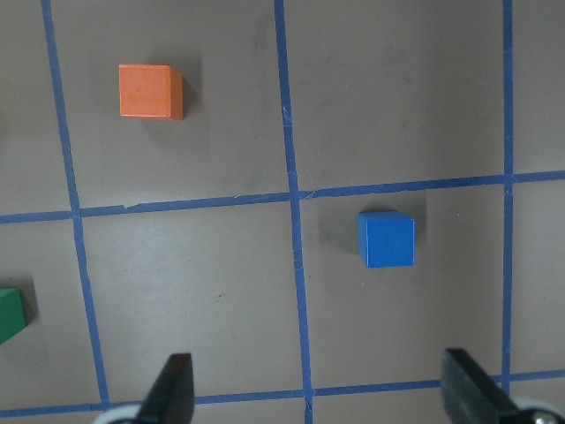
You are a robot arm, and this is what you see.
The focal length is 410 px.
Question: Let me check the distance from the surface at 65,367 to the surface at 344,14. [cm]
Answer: 51.5

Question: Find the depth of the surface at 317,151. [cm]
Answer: 45.0

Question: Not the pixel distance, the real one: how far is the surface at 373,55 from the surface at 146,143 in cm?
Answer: 26.2

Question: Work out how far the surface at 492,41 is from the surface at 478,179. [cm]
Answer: 14.5

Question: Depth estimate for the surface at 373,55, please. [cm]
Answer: 43.4

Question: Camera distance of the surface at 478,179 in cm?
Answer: 45.4

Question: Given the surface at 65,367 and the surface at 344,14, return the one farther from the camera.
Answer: surface at 65,367

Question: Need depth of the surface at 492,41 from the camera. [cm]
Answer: 43.1

